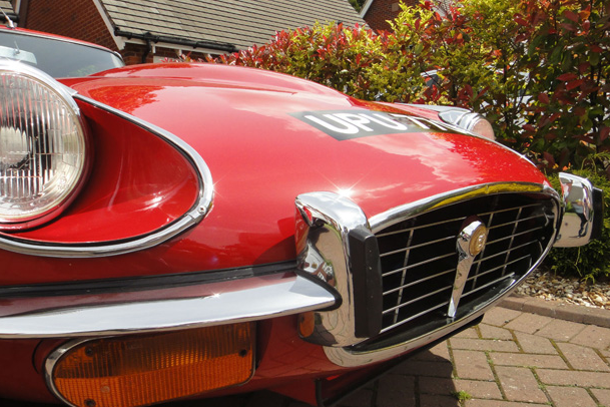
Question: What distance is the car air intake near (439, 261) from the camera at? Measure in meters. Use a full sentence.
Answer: The camera is separated from the car air intake near (439, 261) by 0.977 m.

